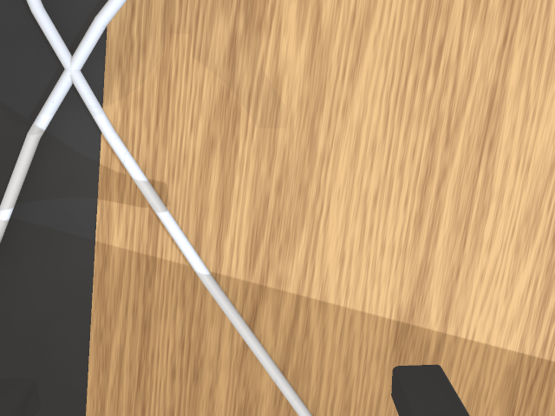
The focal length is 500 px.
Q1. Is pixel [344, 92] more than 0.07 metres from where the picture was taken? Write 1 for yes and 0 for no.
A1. 1

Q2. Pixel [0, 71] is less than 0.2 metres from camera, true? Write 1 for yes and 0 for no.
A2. 1

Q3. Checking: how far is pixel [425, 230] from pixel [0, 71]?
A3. ~0.150 metres

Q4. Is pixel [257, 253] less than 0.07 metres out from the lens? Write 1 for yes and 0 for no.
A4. 0

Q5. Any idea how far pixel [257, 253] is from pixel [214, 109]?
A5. ~0.050 metres

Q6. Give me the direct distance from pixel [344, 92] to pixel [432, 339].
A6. ~0.092 metres

